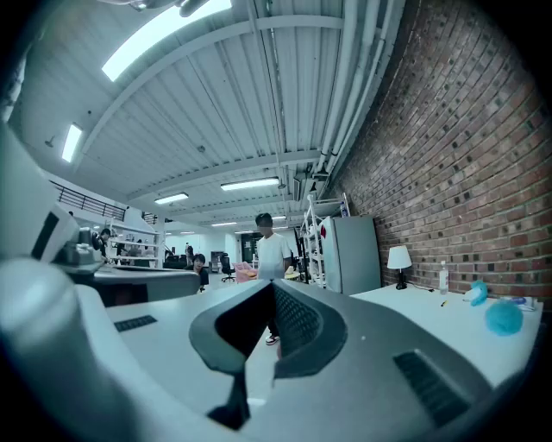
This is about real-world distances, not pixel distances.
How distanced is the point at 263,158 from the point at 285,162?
1.344 feet

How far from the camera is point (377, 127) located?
98.2cm

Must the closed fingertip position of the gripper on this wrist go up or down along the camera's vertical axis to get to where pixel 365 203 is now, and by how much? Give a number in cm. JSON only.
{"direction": "up", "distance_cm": 24.2}

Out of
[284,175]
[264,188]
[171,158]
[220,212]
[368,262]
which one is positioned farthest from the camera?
[220,212]

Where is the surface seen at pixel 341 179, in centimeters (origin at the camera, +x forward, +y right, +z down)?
(214.6, 125.4, -67.6)

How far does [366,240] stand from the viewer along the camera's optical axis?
4.142ft

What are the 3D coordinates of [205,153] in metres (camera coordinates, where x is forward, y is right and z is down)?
(2.061, -1.197, -1.154)

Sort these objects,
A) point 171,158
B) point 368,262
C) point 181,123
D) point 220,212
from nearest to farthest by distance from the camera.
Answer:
point 368,262 → point 181,123 → point 171,158 → point 220,212

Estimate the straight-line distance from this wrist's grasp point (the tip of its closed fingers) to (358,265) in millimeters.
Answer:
1523

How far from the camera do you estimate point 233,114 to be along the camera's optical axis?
56.78 inches

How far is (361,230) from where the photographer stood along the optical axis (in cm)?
129.7

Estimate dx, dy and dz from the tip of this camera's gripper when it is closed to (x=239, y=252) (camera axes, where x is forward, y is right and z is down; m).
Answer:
(4.933, -1.316, 1.348)

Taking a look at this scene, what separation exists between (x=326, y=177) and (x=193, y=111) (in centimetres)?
249.1

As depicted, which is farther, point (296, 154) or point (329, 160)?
point (296, 154)

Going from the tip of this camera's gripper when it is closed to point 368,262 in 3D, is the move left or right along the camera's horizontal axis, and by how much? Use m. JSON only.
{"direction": "right", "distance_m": 1.065}

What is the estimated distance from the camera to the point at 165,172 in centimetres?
231.2

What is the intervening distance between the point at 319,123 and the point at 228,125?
1.349m

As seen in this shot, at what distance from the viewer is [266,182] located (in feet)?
8.227

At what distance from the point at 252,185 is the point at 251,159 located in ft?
1.676

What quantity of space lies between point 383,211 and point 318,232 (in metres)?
0.949

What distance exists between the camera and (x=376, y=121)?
3.161 ft

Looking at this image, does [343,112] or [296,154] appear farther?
[296,154]

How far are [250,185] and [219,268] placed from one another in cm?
375.0

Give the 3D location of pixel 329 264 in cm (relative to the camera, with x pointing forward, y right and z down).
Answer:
(148.1, 69.6, 58.0)

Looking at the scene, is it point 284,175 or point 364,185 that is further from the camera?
point 284,175

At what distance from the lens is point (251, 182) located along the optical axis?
2.491m

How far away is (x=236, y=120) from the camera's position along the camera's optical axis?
5.071 ft
